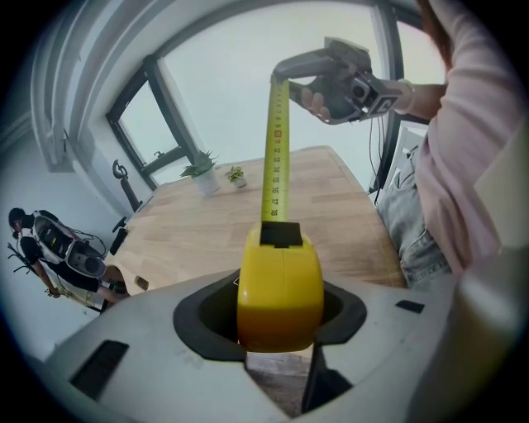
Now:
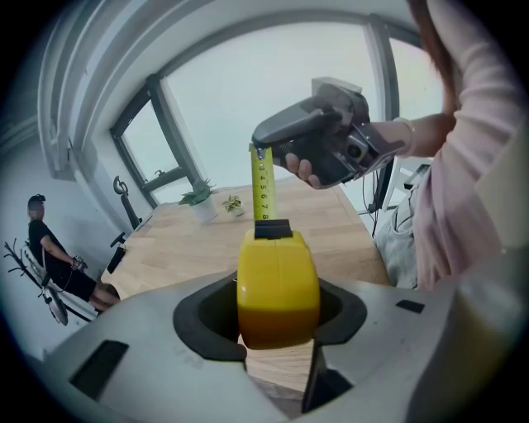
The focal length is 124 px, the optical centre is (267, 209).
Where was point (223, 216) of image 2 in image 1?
[225, 188]
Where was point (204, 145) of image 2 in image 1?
[204, 123]
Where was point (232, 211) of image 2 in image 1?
[235, 182]
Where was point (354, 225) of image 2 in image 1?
[356, 192]
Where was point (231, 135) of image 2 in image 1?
[231, 111]
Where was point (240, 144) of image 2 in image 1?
[241, 121]
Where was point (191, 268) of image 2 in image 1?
[194, 237]
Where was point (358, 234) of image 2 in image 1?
[360, 200]
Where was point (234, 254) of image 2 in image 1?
[237, 221]
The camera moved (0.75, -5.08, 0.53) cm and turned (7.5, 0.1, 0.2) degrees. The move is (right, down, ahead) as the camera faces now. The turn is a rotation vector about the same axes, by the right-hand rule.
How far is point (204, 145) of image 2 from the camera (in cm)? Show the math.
Match in image 1: (204, 123)
Lens distortion: too large to triangulate
Depth ≈ 92.8 cm
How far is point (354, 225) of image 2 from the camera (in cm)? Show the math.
Match in image 1: (356, 192)
Lens distortion: too large to triangulate
Depth ≈ 31.5 cm
